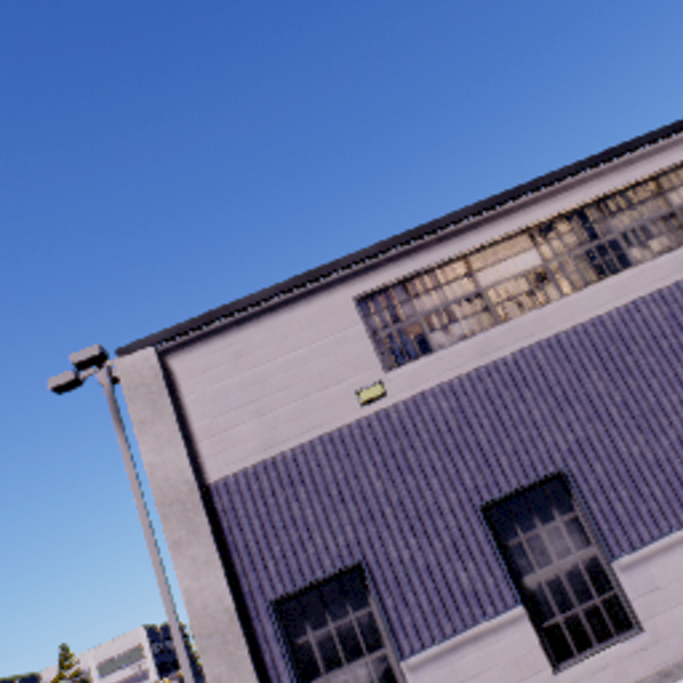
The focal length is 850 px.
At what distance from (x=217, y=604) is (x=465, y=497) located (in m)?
4.11

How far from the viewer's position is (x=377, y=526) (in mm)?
14126

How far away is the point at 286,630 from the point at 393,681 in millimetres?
1740

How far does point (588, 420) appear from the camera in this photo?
1428cm

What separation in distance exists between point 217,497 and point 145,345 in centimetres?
286

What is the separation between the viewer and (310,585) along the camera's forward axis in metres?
14.1

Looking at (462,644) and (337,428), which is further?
(337,428)

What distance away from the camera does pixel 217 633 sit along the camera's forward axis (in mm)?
13735

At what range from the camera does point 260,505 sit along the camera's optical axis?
14.4 m

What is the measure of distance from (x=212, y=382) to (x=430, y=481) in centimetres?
401

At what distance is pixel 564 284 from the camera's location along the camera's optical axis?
1508 centimetres

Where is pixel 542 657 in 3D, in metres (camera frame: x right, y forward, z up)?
(2.97, 13.46, -4.48)

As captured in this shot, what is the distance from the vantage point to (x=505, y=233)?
15.3 m

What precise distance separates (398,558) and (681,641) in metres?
4.26

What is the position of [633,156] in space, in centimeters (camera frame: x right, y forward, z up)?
(548, 1547, 349)

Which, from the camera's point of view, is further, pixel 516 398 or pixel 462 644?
pixel 516 398

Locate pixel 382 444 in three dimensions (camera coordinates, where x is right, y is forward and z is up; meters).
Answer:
(0.70, 14.46, -1.57)

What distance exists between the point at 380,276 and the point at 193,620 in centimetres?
617

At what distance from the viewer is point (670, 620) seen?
13.4 m

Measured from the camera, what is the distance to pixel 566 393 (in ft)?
47.3

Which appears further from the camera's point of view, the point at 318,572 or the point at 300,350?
the point at 300,350
